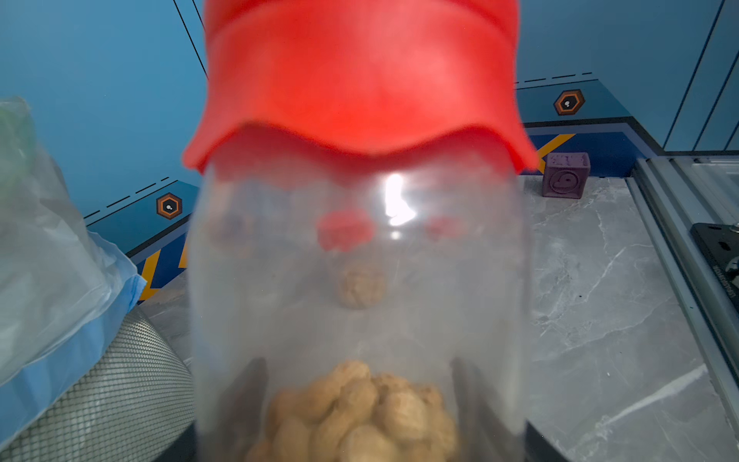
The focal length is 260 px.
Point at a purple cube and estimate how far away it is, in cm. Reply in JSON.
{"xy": [568, 166], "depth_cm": 42.0}
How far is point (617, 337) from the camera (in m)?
0.257
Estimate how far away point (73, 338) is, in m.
0.140
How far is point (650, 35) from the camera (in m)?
0.404
